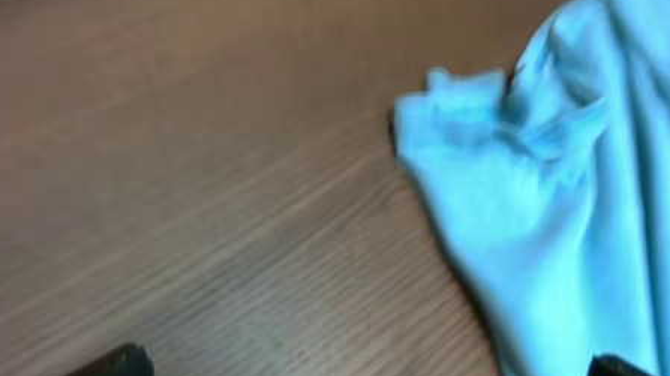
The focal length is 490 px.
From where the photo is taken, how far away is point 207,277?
0.191 meters

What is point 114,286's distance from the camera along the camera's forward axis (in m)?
0.184

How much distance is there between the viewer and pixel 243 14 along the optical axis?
10.10 inches

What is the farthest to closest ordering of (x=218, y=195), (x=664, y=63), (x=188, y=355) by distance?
(x=664, y=63), (x=218, y=195), (x=188, y=355)

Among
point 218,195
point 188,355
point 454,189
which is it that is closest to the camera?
point 188,355

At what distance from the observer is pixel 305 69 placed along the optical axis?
0.248m

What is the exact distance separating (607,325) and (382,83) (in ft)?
0.526

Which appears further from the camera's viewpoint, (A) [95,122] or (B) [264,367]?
(A) [95,122]

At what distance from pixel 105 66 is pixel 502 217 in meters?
0.195

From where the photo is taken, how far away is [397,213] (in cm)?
22.1

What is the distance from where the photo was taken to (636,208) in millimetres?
249

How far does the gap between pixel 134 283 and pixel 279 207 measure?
6.3 cm

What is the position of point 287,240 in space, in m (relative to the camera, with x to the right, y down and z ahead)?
(-0.020, 0.022, 0.205)

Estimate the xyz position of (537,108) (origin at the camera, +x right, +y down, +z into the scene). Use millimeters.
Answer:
(114, -45, 267)

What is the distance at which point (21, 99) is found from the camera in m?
0.211

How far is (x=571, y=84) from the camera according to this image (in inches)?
11.10

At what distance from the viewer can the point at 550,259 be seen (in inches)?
8.82

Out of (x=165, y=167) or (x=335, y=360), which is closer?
(x=335, y=360)

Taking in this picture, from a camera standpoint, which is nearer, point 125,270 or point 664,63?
point 125,270

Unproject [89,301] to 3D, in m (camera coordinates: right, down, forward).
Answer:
(-0.088, 0.041, 0.179)

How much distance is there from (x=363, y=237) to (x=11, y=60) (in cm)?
16.8

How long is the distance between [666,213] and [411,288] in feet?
0.513
